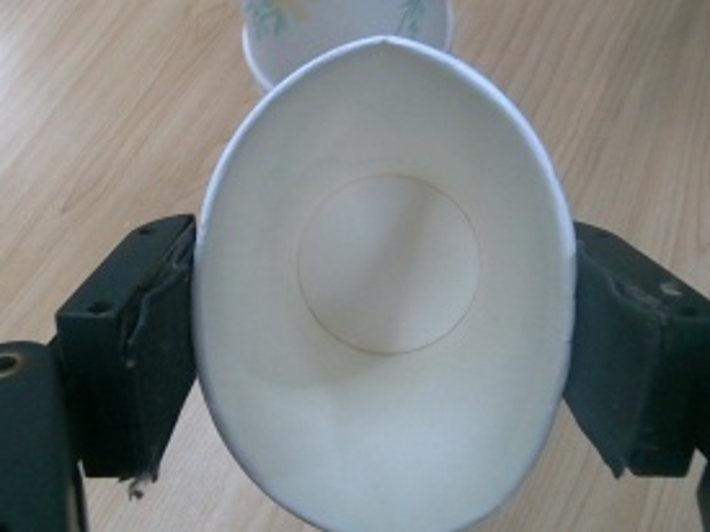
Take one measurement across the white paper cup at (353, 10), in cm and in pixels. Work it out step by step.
Actual span ~ 6.0 cm
Edges: (246, 22), (446, 1)
Span in the image = sqrt((446 - 246)**2 + (22 - 1)**2) = 201 px
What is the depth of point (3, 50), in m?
0.34
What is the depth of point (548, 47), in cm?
29.5
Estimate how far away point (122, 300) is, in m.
0.07
